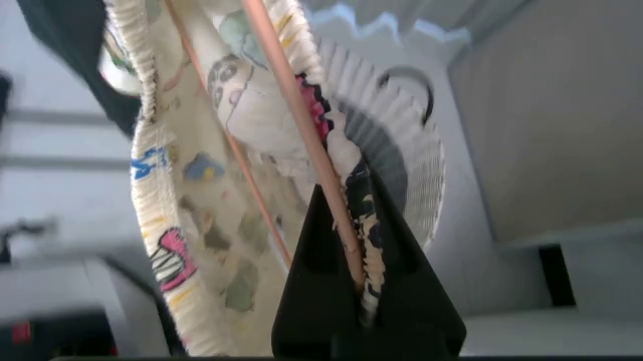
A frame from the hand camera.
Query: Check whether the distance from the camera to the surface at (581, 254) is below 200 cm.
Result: yep
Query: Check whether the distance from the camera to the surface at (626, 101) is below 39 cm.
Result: nope
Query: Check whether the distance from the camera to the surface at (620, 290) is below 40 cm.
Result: nope
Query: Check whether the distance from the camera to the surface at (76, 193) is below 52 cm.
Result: nope
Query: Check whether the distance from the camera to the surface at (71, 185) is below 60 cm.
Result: nope
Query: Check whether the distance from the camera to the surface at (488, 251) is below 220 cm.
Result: yep
